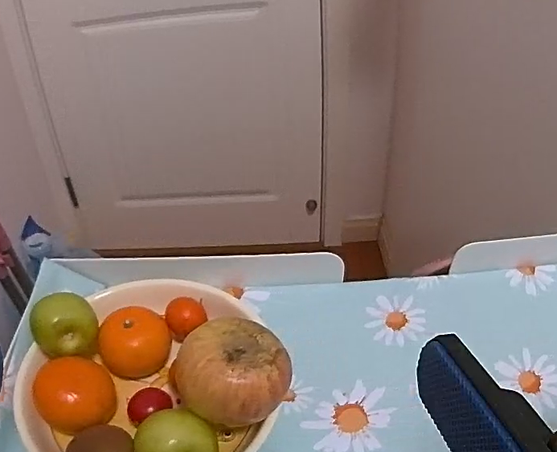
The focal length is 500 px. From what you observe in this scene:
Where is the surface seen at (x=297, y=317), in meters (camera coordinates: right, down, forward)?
(0.017, 0.078, 0.421)

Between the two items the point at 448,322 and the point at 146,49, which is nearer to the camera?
the point at 448,322

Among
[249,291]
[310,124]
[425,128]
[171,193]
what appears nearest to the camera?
[249,291]

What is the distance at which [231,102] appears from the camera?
1.261m

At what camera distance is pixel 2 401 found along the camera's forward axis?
12.06 inches

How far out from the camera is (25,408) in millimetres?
310

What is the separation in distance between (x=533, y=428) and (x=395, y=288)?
365mm

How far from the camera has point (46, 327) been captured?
1.065ft

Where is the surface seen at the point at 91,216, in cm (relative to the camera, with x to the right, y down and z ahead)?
(-58.8, -2.7, 148.5)

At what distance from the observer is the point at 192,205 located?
1.475 metres

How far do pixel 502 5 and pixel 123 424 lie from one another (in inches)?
26.80

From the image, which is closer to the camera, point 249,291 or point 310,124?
point 249,291

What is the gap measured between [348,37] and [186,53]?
0.408 meters

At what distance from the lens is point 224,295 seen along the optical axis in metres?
0.397

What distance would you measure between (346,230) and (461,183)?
27.86 inches

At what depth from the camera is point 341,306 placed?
429 mm

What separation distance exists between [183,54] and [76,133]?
39.2 centimetres

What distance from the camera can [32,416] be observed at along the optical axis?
312 millimetres

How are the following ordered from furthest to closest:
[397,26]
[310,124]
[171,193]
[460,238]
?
1. [171,193]
2. [310,124]
3. [397,26]
4. [460,238]

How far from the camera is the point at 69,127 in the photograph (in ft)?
4.178

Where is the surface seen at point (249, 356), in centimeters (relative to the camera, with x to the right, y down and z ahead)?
(-1.6, 7.8, 28.9)

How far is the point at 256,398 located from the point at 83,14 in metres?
1.114

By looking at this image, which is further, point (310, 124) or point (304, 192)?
point (304, 192)
